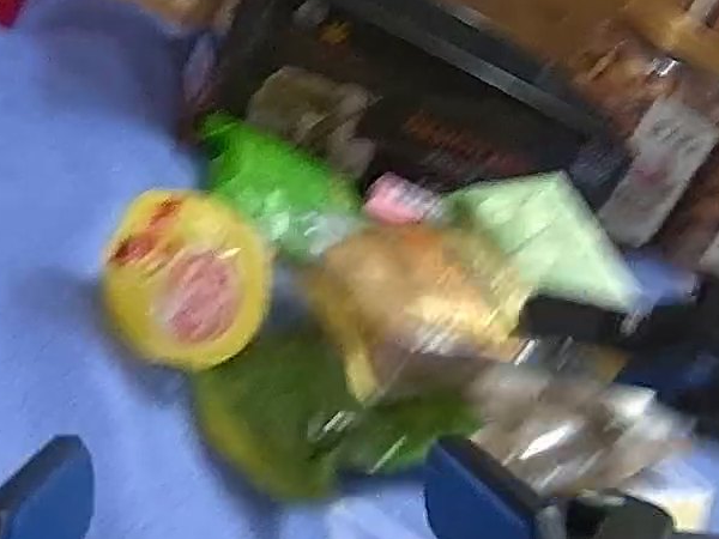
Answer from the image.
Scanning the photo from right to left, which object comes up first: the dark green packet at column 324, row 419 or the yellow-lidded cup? The dark green packet
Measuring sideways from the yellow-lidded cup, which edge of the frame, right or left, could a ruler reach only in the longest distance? Right
